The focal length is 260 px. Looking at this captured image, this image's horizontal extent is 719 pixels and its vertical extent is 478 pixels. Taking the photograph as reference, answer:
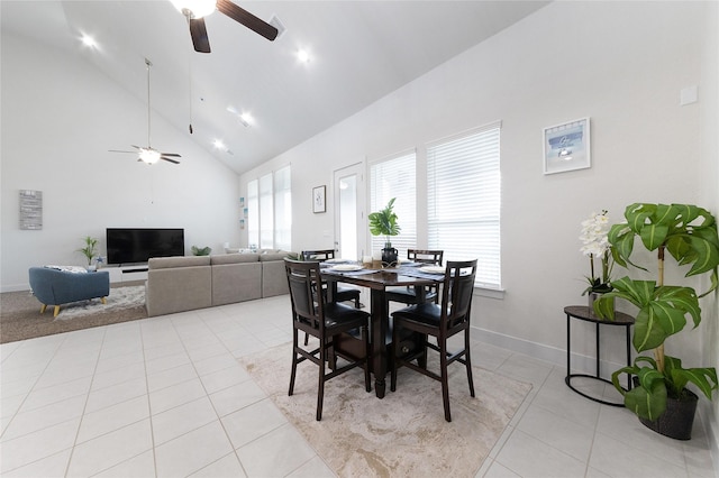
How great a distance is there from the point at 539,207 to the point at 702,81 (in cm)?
116

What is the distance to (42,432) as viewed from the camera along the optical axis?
63.0 inches

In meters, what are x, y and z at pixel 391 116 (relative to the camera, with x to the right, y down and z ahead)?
(0.46, -1.78, 3.79)

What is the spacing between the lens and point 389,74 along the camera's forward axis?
3494mm

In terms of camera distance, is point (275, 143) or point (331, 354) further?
point (275, 143)

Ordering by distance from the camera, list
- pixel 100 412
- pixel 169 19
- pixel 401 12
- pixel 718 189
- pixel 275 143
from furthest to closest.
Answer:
pixel 275 143 > pixel 169 19 > pixel 401 12 > pixel 100 412 > pixel 718 189

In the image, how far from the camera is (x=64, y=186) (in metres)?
6.02

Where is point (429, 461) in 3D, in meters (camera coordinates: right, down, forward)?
(0.37, 1.16, 1.37)

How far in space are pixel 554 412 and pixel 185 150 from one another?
371 inches

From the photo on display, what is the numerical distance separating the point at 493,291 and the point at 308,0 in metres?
3.78

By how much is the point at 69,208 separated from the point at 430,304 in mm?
8428

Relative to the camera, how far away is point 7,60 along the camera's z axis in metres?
5.41

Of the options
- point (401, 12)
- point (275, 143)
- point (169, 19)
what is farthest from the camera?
point (275, 143)

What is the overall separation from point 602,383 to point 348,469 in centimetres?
210

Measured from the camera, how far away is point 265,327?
3422mm

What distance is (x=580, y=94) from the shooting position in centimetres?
220

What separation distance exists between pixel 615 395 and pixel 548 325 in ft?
2.01

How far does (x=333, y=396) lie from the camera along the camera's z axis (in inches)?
76.9

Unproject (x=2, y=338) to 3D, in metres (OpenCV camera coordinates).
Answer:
(-4.13, 1.15, 3.03)

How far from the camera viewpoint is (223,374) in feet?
7.47

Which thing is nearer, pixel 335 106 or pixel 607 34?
pixel 607 34

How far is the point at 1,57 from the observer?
5371 millimetres
